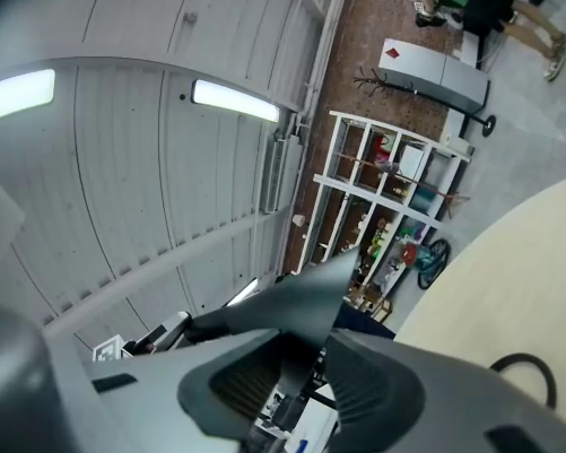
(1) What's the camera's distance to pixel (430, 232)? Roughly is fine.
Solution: 192 cm, roughly.
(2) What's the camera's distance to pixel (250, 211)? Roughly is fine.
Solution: 298 cm, roughly.
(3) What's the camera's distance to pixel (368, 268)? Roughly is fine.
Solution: 254 cm, roughly.
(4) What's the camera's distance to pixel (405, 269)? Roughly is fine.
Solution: 241 cm, roughly.
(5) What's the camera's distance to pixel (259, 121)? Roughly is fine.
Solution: 230 cm, roughly.
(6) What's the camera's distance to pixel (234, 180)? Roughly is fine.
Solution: 239 cm, roughly.
